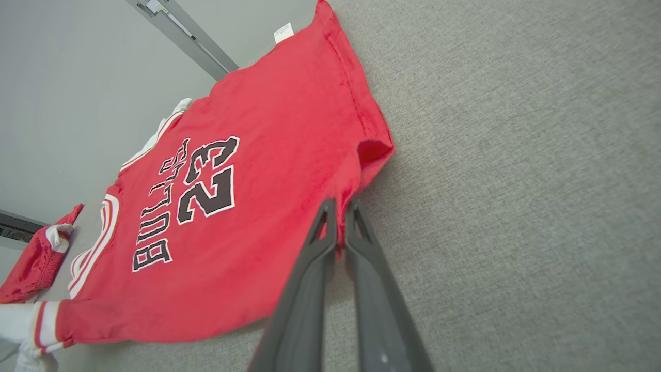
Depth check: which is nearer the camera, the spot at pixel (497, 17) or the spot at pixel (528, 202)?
The spot at pixel (528, 202) is closest.
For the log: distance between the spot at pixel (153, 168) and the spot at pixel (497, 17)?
Approximately 40.3 centimeters.
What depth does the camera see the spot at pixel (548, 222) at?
About 11.4 centimeters.
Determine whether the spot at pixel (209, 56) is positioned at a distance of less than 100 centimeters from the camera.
Yes
